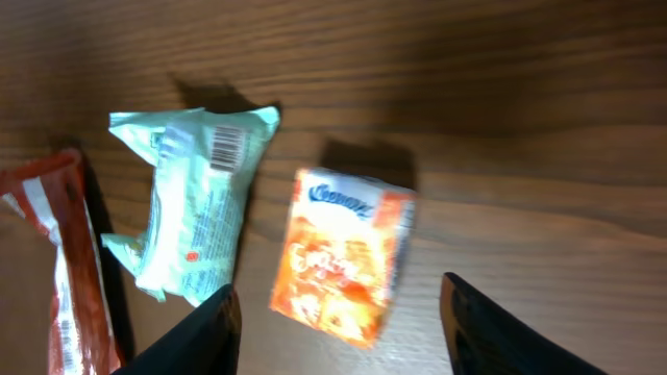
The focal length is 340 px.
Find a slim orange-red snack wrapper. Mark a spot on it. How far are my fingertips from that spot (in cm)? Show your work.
Where the fingertips would meet: at (329, 310), depth ≈ 9.5 cm
Slim orange-red snack wrapper: at (350, 213), depth ≈ 14.7 cm
Forward = object depth - fingertip depth = 14.7 - 9.5 = 5.2 cm
Right of the fingertips ≈ 0.9 cm
Down from the fingertips ≈ -2.3 cm
Distance = sqrt(forward^2 + right^2 + down^2) = sqrt(5.2^2 + 0.9^2 + (-2.3)^2) = 5.8 cm
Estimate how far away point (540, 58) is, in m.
0.145
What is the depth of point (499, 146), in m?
0.153
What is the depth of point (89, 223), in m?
0.227
